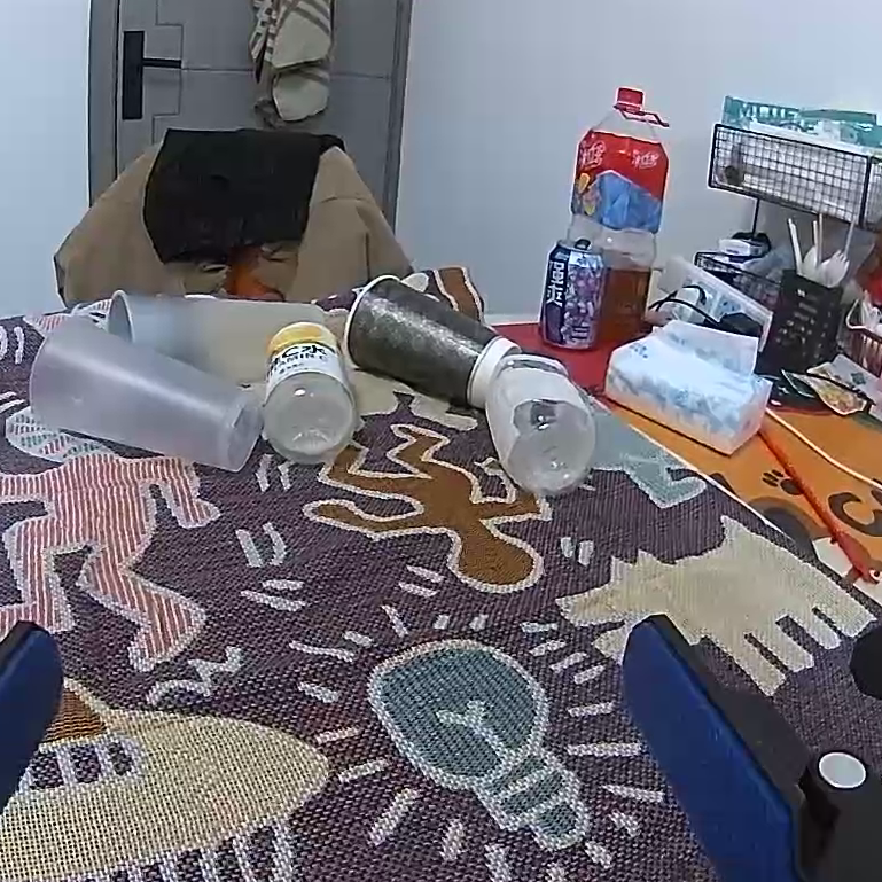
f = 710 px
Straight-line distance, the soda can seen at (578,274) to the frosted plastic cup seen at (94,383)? 505 millimetres.
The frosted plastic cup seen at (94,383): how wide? 69 millimetres.
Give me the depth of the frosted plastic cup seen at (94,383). 471 millimetres.
